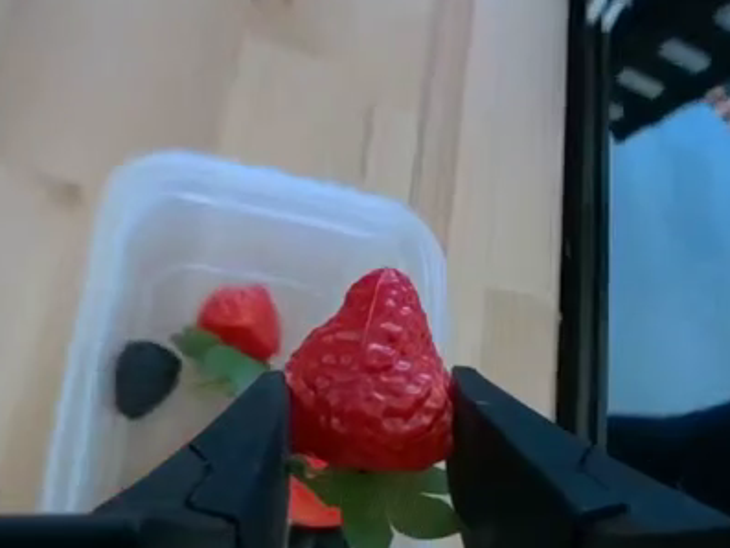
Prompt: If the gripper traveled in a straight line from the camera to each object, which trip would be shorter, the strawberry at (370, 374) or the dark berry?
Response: the strawberry

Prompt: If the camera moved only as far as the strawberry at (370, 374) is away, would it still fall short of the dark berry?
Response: yes

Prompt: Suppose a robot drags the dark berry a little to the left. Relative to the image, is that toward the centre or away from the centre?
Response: away from the centre

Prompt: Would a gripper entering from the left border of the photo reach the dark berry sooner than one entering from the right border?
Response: yes

